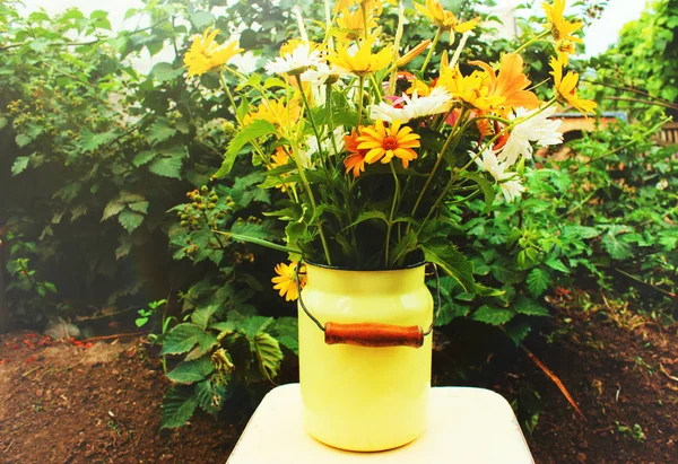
the yellow milk can width: 137 mm.
the yellow milk can located at x=366, y=357 ↔ the white daisy flower located at x=414, y=106 distance: 268 mm.
the wooden handle grip tip-to-tip length: 98 mm.
real length of the white daisy flower located at x=414, y=106: 78 mm.
the yellow milk can z distance from camera: 840 mm.
